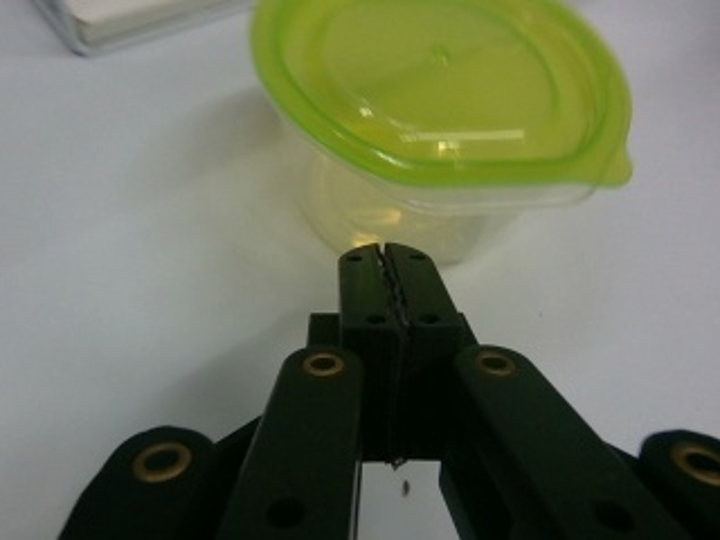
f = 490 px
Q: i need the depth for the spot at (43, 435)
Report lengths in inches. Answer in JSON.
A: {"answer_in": 4.9}
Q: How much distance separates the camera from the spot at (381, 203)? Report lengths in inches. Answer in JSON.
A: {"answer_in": 7.2}
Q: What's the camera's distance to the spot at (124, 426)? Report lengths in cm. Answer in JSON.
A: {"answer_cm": 12.9}
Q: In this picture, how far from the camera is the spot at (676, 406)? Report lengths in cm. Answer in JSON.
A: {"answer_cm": 16.0}
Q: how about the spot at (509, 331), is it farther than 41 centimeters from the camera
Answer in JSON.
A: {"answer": false}
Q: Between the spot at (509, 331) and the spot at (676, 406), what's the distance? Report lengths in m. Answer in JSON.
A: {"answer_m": 0.056}
